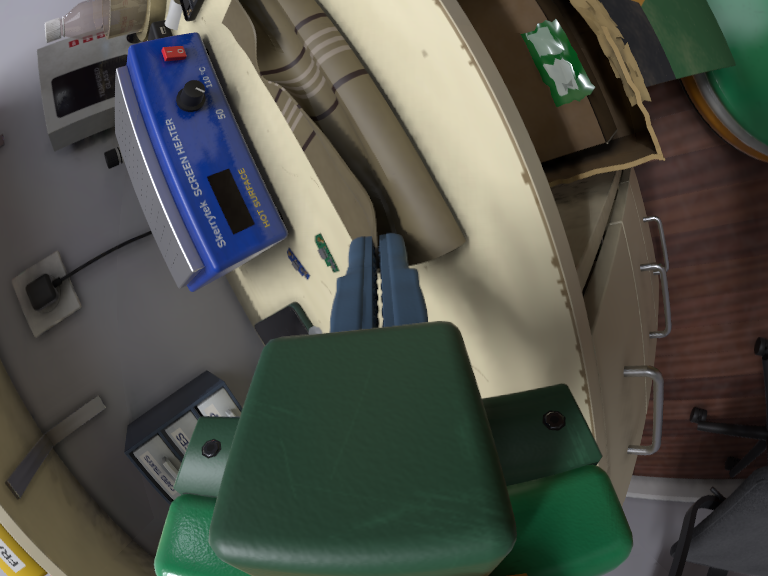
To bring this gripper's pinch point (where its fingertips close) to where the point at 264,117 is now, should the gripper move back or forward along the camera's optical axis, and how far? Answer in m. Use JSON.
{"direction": "forward", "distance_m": 0.057}

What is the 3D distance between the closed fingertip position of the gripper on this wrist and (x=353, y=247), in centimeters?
1.8

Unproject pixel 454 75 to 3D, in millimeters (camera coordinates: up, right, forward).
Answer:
(92, 30, 125)

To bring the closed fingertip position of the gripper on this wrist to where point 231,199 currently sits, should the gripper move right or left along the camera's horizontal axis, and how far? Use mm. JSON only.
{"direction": "left", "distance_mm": 112}

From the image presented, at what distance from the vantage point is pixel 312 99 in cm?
17.5

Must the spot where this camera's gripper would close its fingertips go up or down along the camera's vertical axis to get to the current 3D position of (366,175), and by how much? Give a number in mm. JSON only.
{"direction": "up", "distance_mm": 41}

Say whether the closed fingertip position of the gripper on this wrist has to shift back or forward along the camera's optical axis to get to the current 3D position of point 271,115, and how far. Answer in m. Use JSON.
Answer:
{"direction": "forward", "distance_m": 0.051}

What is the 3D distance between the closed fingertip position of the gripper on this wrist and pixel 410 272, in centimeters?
4.4

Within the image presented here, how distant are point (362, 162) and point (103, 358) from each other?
16.54 inches

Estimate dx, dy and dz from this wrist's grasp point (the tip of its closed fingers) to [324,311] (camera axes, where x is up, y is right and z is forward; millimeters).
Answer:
(-40, -50, 134)

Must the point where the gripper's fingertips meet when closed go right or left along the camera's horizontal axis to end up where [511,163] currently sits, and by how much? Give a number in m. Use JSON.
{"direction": "right", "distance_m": 0.057}

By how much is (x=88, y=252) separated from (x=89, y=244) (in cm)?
1.1

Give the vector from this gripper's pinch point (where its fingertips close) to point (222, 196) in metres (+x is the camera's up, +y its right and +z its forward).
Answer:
(0.050, -0.118, 0.061)

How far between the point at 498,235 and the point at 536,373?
8.3 cm

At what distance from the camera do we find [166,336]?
39.5 cm

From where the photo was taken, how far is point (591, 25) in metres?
0.250

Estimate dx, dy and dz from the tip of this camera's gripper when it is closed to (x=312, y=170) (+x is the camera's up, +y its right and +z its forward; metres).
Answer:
(0.061, -0.046, 0.051)

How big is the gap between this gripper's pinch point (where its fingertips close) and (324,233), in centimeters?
8.9

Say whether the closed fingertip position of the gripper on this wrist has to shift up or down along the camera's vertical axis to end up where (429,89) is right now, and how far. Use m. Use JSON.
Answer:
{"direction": "up", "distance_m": 0.072}

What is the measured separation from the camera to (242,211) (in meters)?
0.238
